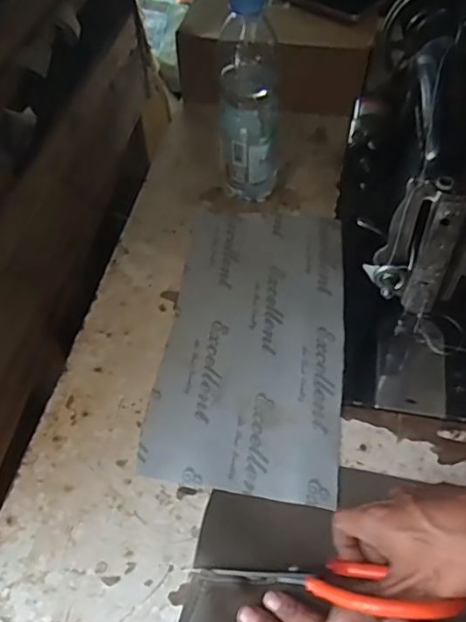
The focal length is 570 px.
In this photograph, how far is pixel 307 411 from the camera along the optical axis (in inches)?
20.68

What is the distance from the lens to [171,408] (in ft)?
1.758

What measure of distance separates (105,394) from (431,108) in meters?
0.400

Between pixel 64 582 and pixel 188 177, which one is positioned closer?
pixel 64 582

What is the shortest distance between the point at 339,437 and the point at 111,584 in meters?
0.227

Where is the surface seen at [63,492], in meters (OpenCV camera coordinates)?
(-0.147, 0.158, 0.490)

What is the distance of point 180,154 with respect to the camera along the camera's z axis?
0.767 metres

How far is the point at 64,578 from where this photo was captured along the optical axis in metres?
0.449

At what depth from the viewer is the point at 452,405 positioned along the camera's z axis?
523 millimetres

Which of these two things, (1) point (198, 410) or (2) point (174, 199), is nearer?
(1) point (198, 410)

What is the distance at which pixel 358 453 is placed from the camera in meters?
0.500

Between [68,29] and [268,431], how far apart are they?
0.579 m

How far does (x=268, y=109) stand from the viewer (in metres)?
0.608

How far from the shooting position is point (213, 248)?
66.2 cm

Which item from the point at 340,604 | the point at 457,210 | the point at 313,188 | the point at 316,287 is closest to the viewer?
the point at 340,604

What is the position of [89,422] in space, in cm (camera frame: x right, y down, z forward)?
(-13.4, 10.5, 53.1)

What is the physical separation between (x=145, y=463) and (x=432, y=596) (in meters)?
0.260

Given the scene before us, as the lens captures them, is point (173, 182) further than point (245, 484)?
Yes

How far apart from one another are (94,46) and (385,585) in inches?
31.95

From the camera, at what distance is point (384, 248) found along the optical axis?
0.488 m

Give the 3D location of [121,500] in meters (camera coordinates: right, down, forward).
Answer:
(-0.096, 0.163, 0.485)

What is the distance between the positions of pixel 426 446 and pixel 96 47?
0.736 m

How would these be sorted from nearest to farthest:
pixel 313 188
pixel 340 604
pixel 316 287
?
pixel 340 604 < pixel 316 287 < pixel 313 188
